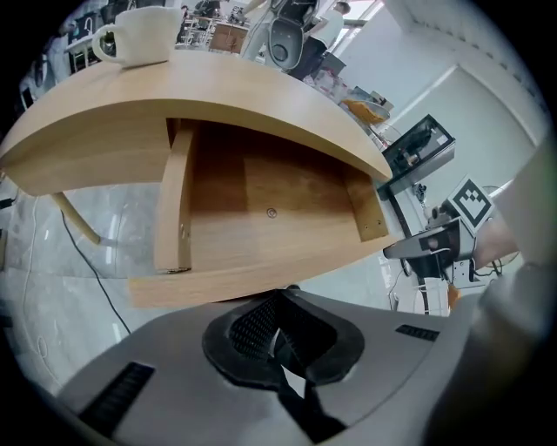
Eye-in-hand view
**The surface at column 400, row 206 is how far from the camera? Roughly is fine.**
62 in, roughly.

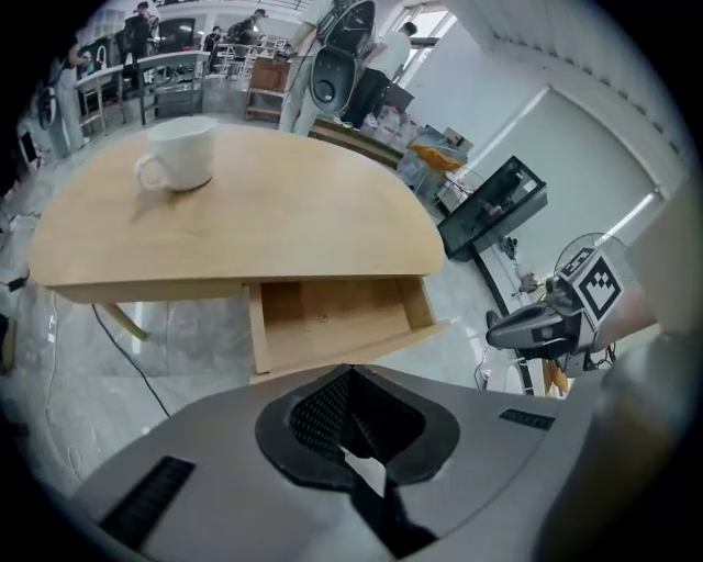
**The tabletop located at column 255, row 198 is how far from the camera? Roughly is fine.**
9 in, roughly.

